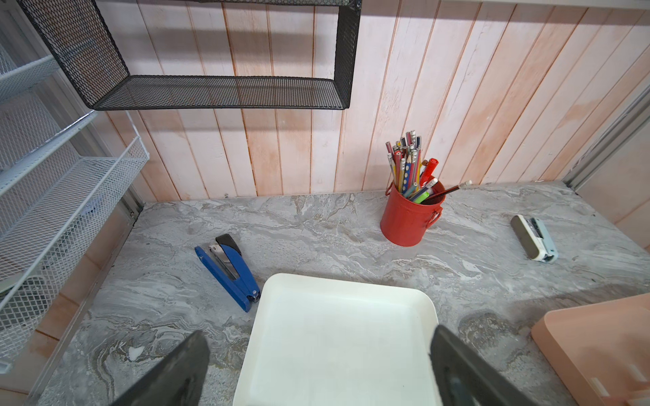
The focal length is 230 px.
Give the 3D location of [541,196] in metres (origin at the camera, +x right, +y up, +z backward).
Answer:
(0.569, 0.027, -0.581)

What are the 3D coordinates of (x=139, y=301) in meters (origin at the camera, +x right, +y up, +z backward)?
(-0.297, -0.146, -0.376)

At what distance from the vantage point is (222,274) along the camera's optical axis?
1.247 ft

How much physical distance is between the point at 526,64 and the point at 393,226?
395 mm

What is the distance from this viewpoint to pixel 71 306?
1.289ft

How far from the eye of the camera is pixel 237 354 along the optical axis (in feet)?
1.09

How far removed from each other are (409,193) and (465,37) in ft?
0.93

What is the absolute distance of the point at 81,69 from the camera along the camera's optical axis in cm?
27.3

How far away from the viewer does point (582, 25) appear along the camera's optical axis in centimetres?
41.2

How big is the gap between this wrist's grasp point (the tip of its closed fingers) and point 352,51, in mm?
280

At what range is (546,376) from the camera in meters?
0.33

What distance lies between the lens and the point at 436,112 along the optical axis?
1.609ft

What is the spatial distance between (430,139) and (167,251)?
605 mm

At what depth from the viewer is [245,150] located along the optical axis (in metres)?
0.50

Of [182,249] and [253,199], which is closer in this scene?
[182,249]

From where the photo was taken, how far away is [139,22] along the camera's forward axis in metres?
0.34

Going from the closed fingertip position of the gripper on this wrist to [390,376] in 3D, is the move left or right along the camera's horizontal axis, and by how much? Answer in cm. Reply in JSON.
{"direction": "right", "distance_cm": 9.9}

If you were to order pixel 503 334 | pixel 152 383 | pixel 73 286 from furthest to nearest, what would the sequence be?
pixel 73 286
pixel 503 334
pixel 152 383

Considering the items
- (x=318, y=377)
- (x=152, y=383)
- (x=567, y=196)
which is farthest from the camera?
(x=567, y=196)

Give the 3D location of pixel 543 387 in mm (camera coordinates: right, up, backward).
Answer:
(315, -235, -318)

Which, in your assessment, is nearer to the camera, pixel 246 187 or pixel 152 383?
pixel 152 383

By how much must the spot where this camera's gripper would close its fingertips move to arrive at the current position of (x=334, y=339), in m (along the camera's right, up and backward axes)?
(0.023, -0.136, -0.249)

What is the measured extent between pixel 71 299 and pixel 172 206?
0.718ft

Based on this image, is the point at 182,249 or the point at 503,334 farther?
the point at 182,249

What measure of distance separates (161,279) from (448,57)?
646mm

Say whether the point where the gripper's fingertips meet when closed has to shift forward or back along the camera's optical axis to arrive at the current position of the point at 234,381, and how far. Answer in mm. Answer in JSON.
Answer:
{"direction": "forward", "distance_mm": 214}

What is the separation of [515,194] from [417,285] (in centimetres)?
40.5
